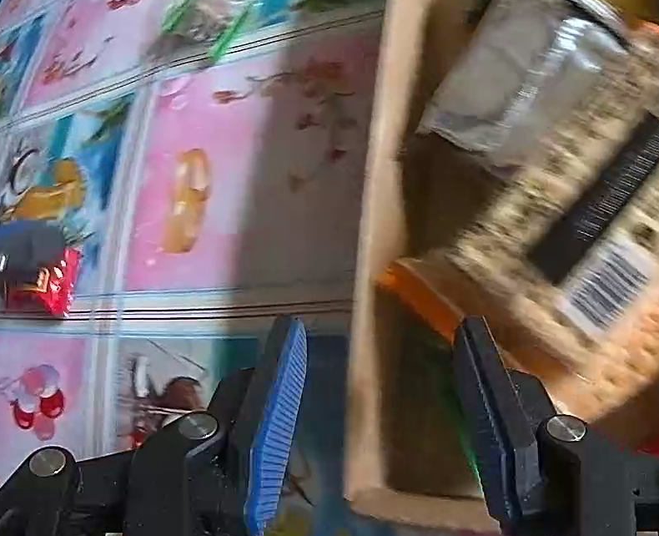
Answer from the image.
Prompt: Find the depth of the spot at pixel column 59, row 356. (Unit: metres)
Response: 0.239 m, roughly.

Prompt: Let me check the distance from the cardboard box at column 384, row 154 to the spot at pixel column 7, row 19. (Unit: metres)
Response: Straight line: 0.488 m.

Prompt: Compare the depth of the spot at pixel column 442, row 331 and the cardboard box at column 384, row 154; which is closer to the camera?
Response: The spot at pixel column 442, row 331, I think.

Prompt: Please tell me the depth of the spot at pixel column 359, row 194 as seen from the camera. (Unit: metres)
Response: It's about 0.207 m away.

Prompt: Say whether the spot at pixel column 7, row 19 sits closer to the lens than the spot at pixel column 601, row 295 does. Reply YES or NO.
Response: NO

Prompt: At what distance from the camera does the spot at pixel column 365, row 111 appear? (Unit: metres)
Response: Estimated at 0.219 m.

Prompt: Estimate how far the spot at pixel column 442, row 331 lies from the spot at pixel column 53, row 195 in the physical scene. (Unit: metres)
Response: It's about 0.250 m.

